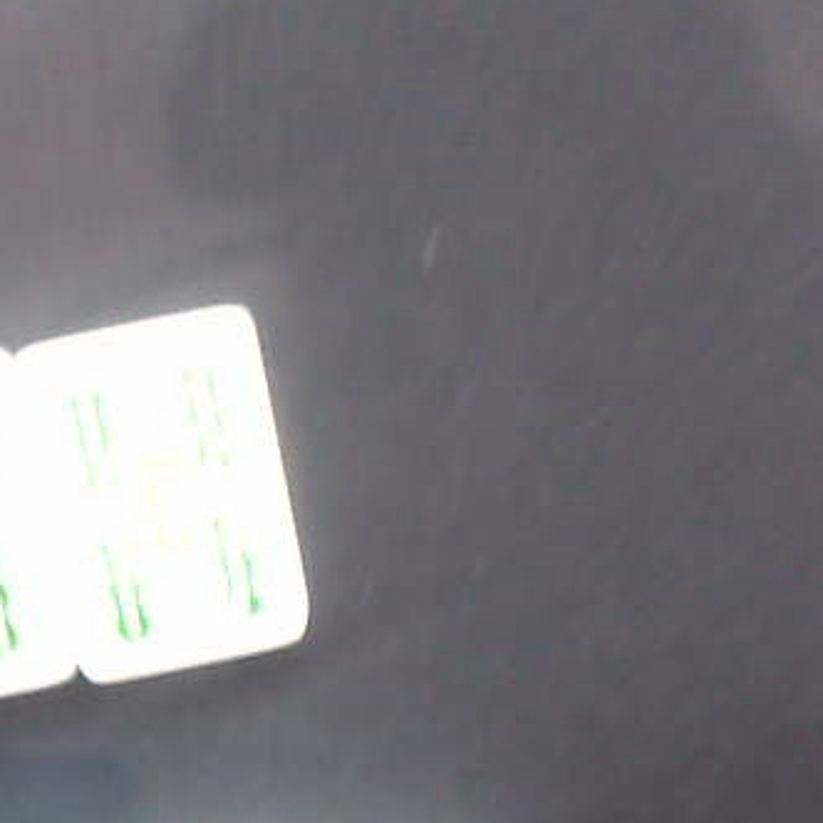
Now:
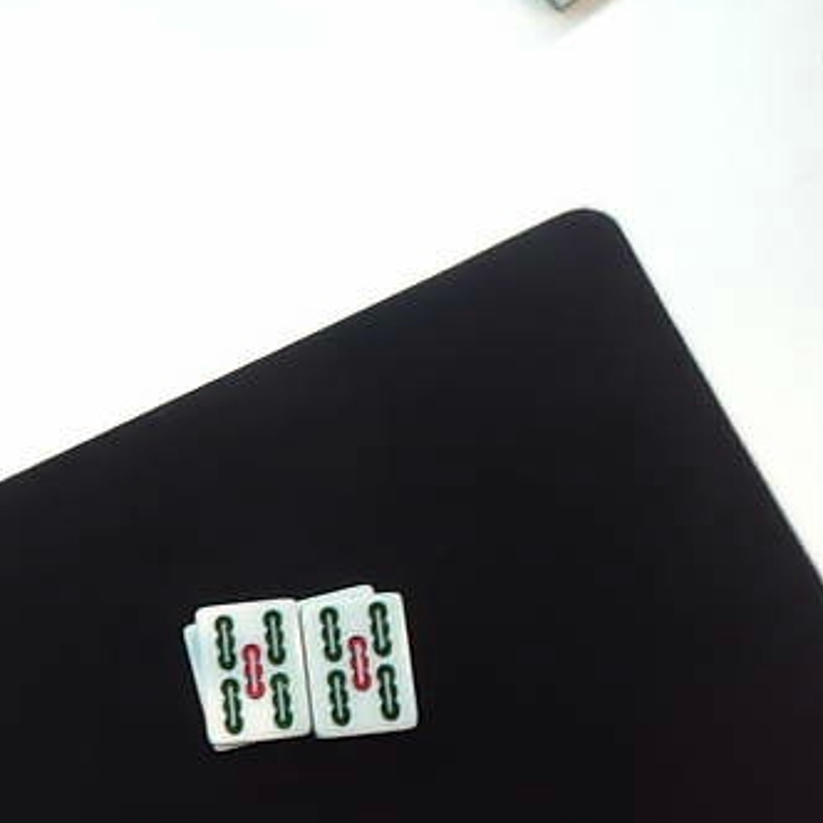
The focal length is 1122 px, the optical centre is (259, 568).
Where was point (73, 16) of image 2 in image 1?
out of view
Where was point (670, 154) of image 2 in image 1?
out of view
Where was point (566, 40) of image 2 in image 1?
out of view
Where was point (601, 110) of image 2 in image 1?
out of view
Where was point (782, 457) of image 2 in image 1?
out of view
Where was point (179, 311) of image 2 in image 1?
out of view
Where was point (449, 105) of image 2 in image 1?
out of view
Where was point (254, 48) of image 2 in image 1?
out of view
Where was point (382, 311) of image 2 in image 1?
out of view
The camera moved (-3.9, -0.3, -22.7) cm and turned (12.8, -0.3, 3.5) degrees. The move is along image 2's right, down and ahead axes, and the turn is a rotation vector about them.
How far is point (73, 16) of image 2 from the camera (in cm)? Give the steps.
In image 1: out of view, so can't triangulate
Depth by eye ~ 44.2 cm
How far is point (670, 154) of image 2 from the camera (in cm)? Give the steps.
In image 1: out of view, so can't triangulate
Depth by eye ~ 43.4 cm
